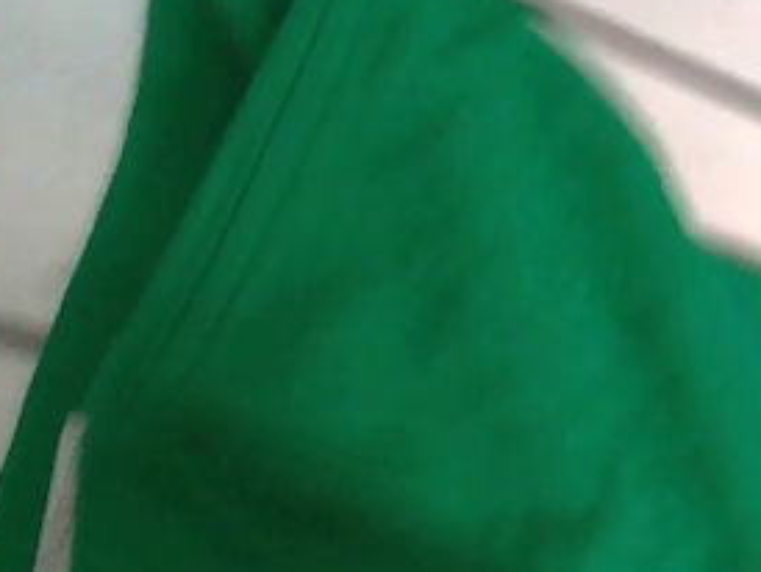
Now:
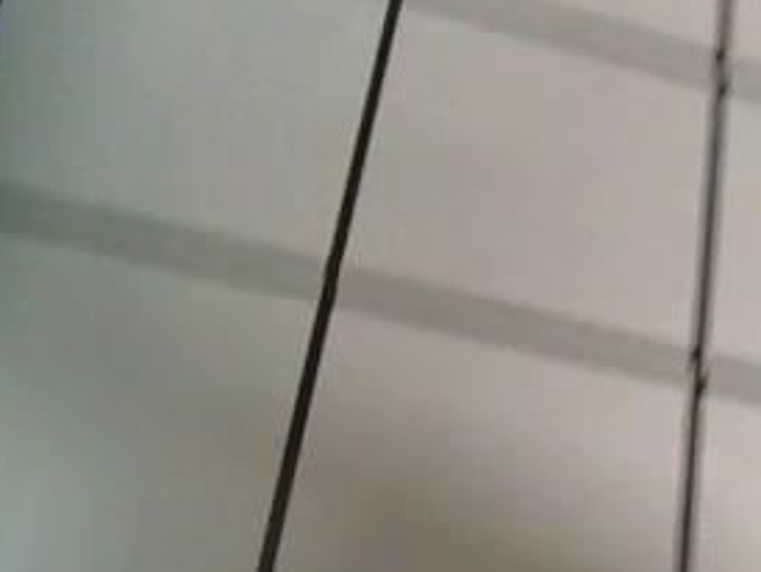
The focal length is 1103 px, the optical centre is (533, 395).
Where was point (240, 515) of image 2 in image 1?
out of view
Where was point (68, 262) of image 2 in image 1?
out of view
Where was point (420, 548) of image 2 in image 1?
out of view
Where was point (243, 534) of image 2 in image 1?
out of view
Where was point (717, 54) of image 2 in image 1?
out of view
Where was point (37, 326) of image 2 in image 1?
out of view
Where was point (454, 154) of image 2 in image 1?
out of view
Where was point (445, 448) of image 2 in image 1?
out of view
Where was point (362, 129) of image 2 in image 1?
out of view
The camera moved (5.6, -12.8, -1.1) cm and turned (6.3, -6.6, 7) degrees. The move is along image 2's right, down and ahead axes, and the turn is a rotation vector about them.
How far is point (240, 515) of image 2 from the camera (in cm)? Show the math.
Match in image 1: out of view, so can't triangulate
Estimated depth ~ 25.2 cm
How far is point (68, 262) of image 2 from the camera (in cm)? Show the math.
Match in image 1: out of view, so can't triangulate
Estimated depth ~ 26.3 cm
